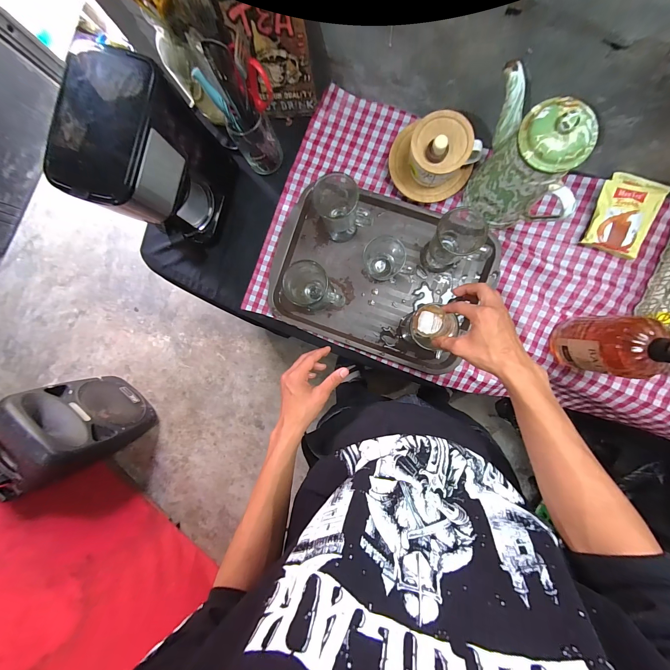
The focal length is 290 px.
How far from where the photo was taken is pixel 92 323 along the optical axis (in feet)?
4.375

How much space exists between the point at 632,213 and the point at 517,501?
0.511 meters

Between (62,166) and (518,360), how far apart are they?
0.633 meters

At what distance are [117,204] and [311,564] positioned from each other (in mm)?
483

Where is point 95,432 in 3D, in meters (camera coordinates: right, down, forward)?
(-0.836, 0.341, 1.018)

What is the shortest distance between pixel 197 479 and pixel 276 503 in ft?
3.796

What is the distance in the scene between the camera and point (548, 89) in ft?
1.362

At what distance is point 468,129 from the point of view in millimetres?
470

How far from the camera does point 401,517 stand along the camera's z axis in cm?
26.8

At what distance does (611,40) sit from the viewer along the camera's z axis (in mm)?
339

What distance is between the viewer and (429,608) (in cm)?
21.1

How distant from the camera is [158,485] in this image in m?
1.328

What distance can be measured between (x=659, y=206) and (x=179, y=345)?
1.529 metres

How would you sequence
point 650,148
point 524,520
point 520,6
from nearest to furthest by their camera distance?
point 524,520, point 520,6, point 650,148

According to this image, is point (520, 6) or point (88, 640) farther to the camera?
point (88, 640)

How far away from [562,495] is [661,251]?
1.620 feet

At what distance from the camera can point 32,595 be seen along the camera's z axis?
826mm

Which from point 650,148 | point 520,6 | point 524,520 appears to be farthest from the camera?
point 650,148

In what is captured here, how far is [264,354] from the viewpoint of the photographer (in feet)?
4.318

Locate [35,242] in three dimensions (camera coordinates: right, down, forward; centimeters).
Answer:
(-140.6, -43.3, 136.9)

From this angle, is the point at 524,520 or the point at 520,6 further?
the point at 520,6

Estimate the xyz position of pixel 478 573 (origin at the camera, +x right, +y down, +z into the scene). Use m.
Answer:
(0.118, 0.195, 0.239)

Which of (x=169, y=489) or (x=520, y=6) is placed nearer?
(x=520, y=6)
